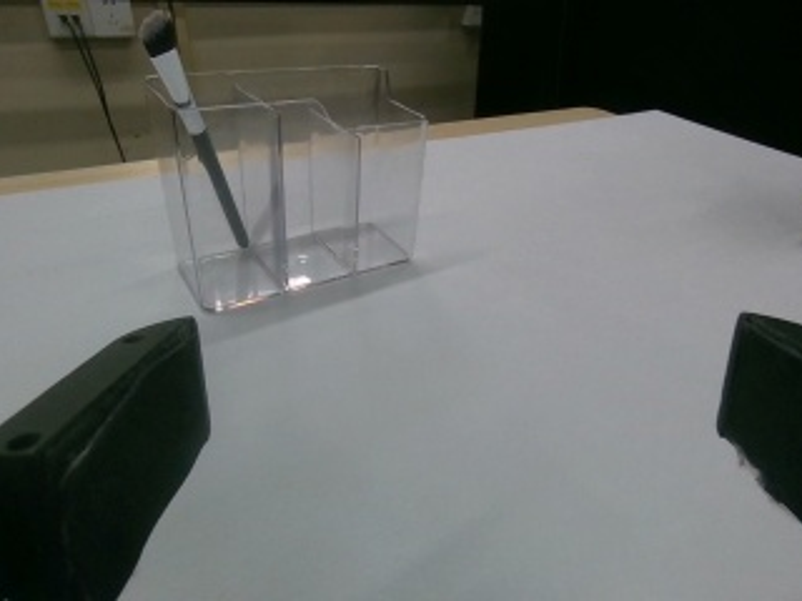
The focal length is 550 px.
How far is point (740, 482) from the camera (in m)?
0.211
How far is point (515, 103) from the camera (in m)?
1.536
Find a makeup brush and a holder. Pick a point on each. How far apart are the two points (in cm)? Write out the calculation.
Makeup brush: pixel (159, 28), depth ≈ 18.7 cm
Holder: pixel (317, 141), depth ≈ 25.3 cm
Gap in the image plane ≈ 4.8 cm
Depth gap = 25.3 - 18.7 = 6.6 cm
Distance = sqrt(gap in the image plane^2 + depth gap^2) = sqrt(4.8^2 + 6.6^2) = 8.2 cm
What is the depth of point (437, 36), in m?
1.763
